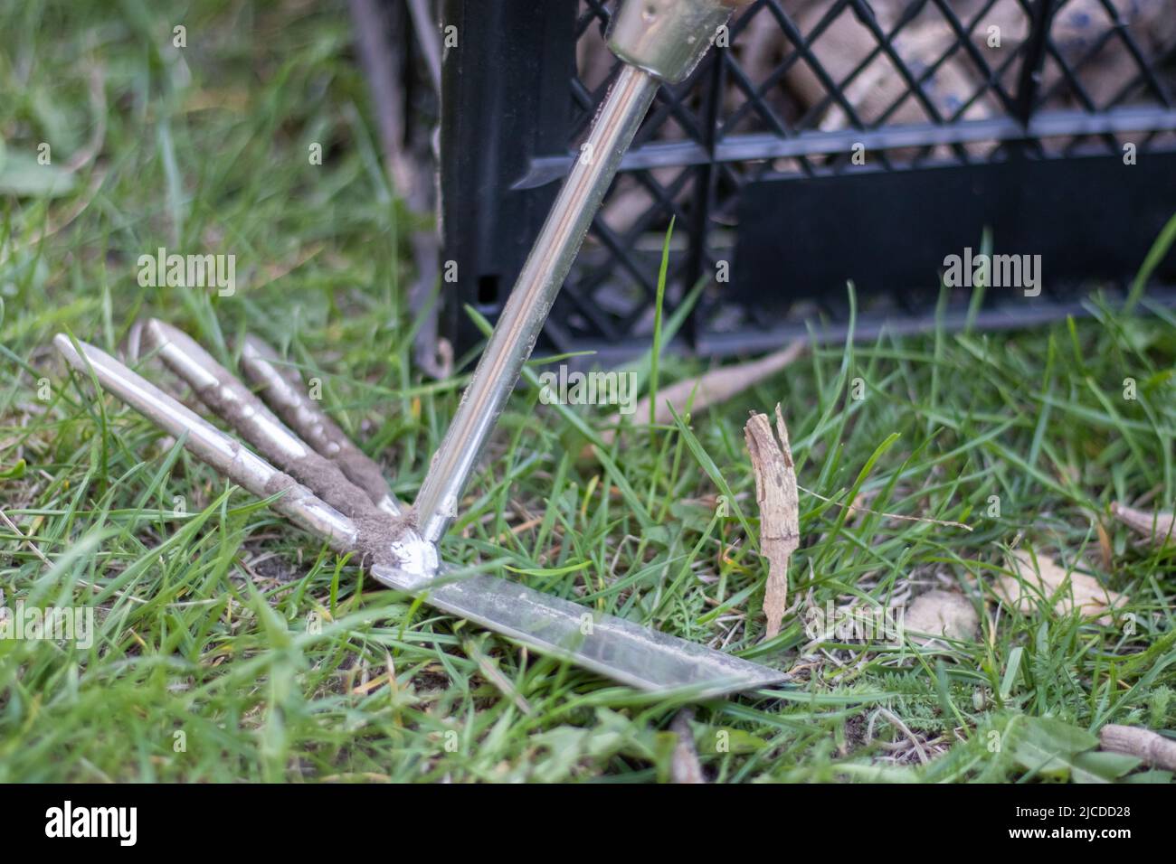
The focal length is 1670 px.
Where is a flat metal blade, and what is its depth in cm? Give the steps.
Position in the image: (583, 633)
Opposite edges: (372, 570), (781, 680)
Size in pixels = √((781 − 372)² + (680 − 570)²) = 424 px
Actual size ≈ 8.6 cm
Depth = focal length × actual size ÷ size in pixels = 1670 × 8.6 ÷ 424 = 33.9 cm
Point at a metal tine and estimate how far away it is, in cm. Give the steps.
Position in the image: (213, 445)
Opposite edges: (55, 336), (354, 543)
Size in pixels = √((354 − 55)² + (543 − 336)²) = 364 px
Actual size ≈ 7.7 cm
Depth = focal length × actual size ÷ size in pixels = 1670 × 7.7 ÷ 364 = 35.3 cm
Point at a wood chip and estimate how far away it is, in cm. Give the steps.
Position in the image: (774, 508)
Opposite edges: (776, 407), (779, 633)
Size in pixels = √((779 − 776)² + (633 − 407)²) = 226 px
Actual size ≈ 4.8 cm
Depth = focal length × actual size ÷ size in pixels = 1670 × 4.8 ÷ 226 = 35.5 cm
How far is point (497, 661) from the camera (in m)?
0.34
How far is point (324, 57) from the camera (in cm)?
52.0
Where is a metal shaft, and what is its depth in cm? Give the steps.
Position in the image: (530, 299)
Opposite edges: (422, 535), (640, 70)
Size in pixels = √((640 − 422)² + (535 − 70)²) = 514 px
Actual size ≈ 10.5 cm
Depth = focal length × actual size ÷ size in pixels = 1670 × 10.5 ÷ 514 = 34.1 cm
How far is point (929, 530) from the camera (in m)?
0.38
